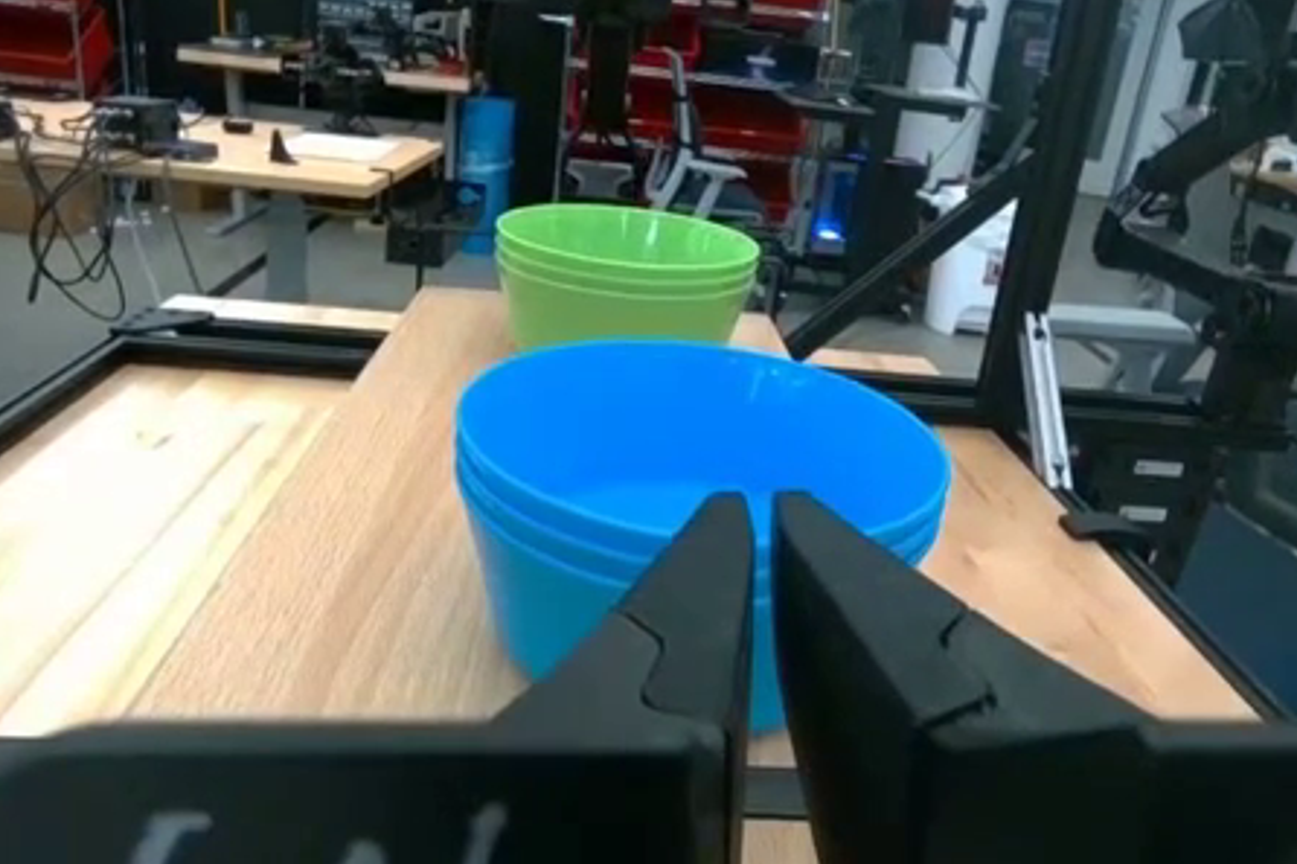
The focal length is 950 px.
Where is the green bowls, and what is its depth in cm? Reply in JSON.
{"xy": [629, 283], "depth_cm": 37.2}
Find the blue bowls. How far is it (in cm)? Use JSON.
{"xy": [632, 461], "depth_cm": 27.9}
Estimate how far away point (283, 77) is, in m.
3.404
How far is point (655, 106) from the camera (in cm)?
374.2
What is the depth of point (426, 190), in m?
2.415
